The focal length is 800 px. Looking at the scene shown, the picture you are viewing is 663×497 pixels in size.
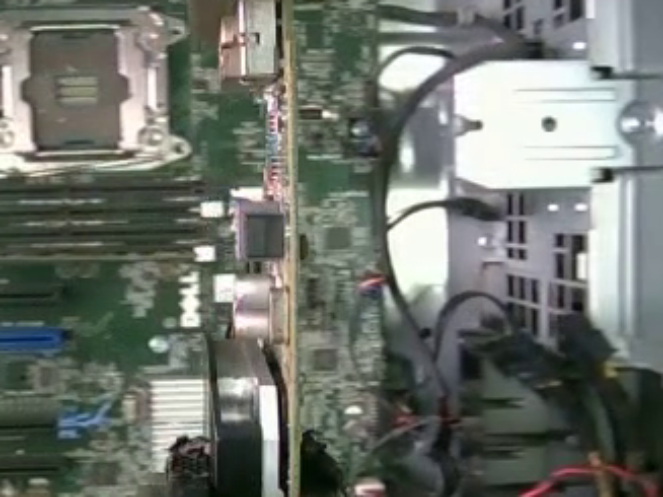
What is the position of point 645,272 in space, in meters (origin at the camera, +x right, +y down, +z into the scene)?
(0.119, 0.009, 0.326)

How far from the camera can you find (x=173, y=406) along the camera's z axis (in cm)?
36.9

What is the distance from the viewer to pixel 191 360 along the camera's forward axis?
1.228ft

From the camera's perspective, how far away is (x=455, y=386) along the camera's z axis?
1.219ft

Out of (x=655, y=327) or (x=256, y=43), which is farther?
(x=655, y=327)

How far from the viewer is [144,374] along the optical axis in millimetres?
371

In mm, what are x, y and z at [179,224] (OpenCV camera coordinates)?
(-71, -11, 368)

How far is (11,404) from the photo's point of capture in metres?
0.361

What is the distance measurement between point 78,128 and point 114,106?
0.065 feet

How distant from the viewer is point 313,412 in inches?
15.24

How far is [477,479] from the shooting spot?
13.14 inches

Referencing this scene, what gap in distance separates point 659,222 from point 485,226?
98 millimetres

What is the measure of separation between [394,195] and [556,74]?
10.5cm

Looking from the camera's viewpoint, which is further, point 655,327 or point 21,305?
point 21,305

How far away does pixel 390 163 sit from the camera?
0.380 meters

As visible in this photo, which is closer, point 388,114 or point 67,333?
point 67,333

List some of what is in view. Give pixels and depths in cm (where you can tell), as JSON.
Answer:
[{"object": "gpu", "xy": [305, 209]}, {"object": "processor socket", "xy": [69, 92], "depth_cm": 35.7}]
